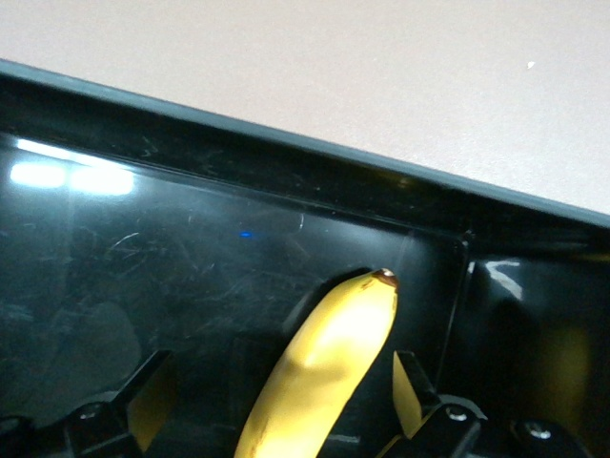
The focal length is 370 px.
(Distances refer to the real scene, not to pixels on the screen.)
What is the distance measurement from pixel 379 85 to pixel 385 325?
12.7 centimetres

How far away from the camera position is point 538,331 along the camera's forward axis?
0.16 metres

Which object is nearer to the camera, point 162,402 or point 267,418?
point 162,402

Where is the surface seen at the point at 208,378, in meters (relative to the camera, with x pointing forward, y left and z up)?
(0.193, 0.052, -0.076)

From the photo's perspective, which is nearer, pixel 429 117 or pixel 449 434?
pixel 449 434

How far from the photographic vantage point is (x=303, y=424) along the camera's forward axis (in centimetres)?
16.4

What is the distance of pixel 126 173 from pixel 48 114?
5.8 centimetres

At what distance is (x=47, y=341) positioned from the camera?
0.18 meters

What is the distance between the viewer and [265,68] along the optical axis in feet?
0.63

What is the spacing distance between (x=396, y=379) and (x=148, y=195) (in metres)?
0.14

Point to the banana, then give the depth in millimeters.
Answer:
(329,366), 166 millimeters

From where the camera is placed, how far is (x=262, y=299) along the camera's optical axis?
19.5 cm

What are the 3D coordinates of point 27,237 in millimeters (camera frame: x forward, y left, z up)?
(179, 138, -2)

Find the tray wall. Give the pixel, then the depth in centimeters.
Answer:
(287, 162), 12.2 centimeters

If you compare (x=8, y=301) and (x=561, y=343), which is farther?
(x=8, y=301)

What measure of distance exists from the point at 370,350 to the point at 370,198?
0.230 feet

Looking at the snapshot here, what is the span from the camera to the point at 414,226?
0.668 feet

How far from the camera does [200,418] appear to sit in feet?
0.64

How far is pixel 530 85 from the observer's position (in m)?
0.21
